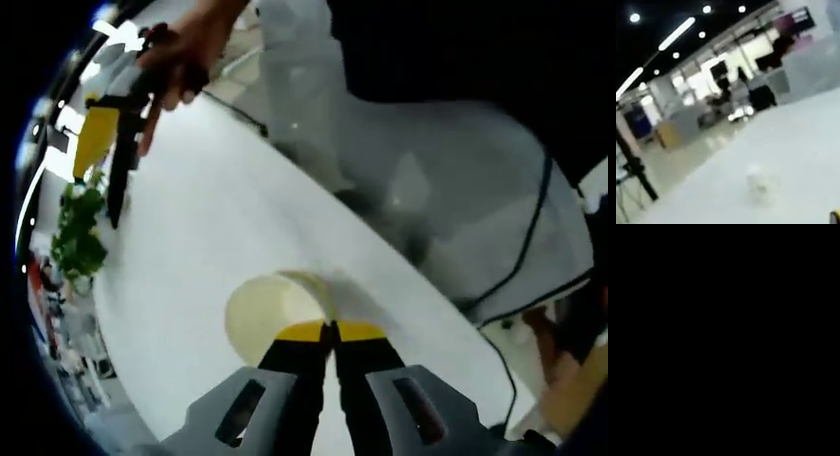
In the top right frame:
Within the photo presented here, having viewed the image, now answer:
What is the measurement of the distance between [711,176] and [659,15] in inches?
151.76

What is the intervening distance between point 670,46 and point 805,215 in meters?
5.281

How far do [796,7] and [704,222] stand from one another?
5126 mm

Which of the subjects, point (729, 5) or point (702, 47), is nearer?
point (729, 5)

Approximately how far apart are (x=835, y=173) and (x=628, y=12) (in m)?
3.746

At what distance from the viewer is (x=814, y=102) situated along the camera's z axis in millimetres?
968

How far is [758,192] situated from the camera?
1.344 feet

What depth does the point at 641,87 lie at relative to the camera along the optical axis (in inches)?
196.53

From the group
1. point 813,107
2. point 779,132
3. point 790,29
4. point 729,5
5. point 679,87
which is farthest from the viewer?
point 679,87

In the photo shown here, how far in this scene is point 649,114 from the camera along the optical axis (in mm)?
5048

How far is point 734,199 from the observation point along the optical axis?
1.650 feet

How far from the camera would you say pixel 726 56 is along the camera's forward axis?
5388 millimetres

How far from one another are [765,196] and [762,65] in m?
5.017

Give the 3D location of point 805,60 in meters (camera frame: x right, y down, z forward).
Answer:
(0.425, -0.282, 1.096)

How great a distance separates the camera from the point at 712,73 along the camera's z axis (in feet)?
16.842

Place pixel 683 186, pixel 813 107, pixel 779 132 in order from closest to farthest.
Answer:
pixel 683 186, pixel 779 132, pixel 813 107

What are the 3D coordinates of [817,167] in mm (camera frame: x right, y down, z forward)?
(211, 127, 458)

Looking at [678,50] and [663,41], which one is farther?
[678,50]

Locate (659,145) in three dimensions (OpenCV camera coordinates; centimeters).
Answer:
(-171.2, 85.7, 518.5)

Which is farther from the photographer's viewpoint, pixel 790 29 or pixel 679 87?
pixel 679 87

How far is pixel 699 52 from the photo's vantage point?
17.246 feet

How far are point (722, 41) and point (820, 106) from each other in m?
4.822

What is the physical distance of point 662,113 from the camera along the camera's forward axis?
16.731 feet
